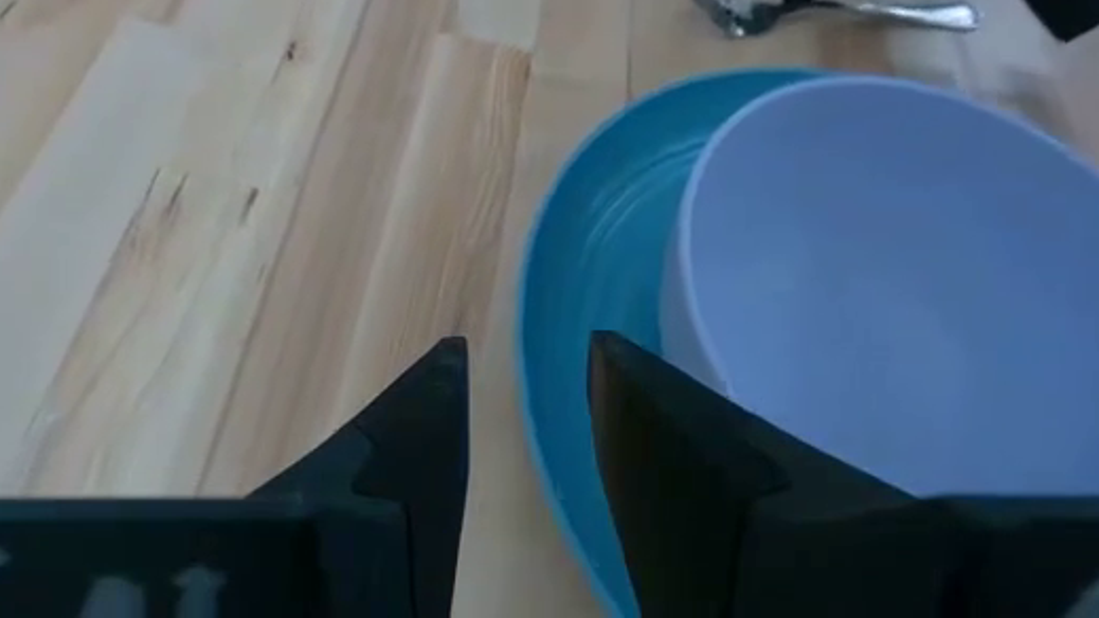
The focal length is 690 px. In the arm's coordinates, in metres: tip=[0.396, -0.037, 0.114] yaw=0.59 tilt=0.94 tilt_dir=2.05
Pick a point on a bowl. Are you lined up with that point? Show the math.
Bowl: at (894, 303)
Going straight down, the gripper lands at: (441, 520)
Gap right in the picture ≈ 0.153 m
Gap up in the picture ≈ 0.068 m
Picture right, in the arm's axes = (cos(yaw), sin(yaw)) = (cos(0.59), sin(0.59)) = (0.831, 0.556)
Picture up, in the arm's axes = (-sin(yaw), cos(yaw)) = (-0.556, 0.831)
Move = gap right × picture right + gap up × picture up = 0.153 × (0.831, 0.556) + 0.068 × (-0.556, 0.831) = (0.089, 0.142) m
Target = tip + move = (0.396, -0.037) + (0.089, 0.142) = (0.485, 0.105) m
Length of the move = √(0.089² + 0.142²) = 0.168 m
Lined up (within 0.02 m)? 0.168 ≥ 0.02, so no
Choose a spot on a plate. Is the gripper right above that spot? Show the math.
Plate: at (608, 212)
Going straight down, the gripper lands at: (441, 520)
Gap right in the picture ≈ 0.057 m
Gap up in the picture ≈ 0.104 m
Picture right, in the arm's axes = (cos(yaw), sin(yaw)) = (cos(0.59), sin(0.59)) = (0.831, 0.556)
Picture up, in the arm's axes = (-sin(yaw), cos(yaw)) = (-0.556, 0.831)
Move = gap right × picture right + gap up × picture up = 0.057 × (0.831, 0.556) + 0.104 × (-0.556, 0.831) = (-0.010, 0.118) m
Target = tip + move = (0.396, -0.037) + (-0.010, 0.118) = (0.386, 0.081) m
Length of the move = √((-0.010)² + 0.118²) = 0.118 m
Lined up (within 0.02 m)? 0.118 ≥ 0.02, so no
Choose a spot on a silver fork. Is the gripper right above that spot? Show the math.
Silver fork: at (740, 15)
Going straight down, the gripper lands at: (441, 520)
Gap right in the picture ≈ 0.144 m
Gap up in the picture ≈ 0.238 m
Picture right, in the arm's axes = (cos(yaw), sin(yaw)) = (cos(0.59), sin(0.59)) = (0.831, 0.556)
Picture up, in the arm's axes = (-sin(yaw), cos(yaw)) = (-0.556, 0.831)
Move = gap right × picture right + gap up × picture up = 0.144 × (0.831, 0.556) + 0.238 × (-0.556, 0.831) = (-0.013, 0.278) m
Target = tip + move = (0.396, -0.037) + (-0.013, 0.278) = (0.383, 0.241) m
Length of the move = √((-0.013)² + 0.278²) = 0.278 m
Lined up (within 0.02 m)? 0.278 ≥ 0.02, so no
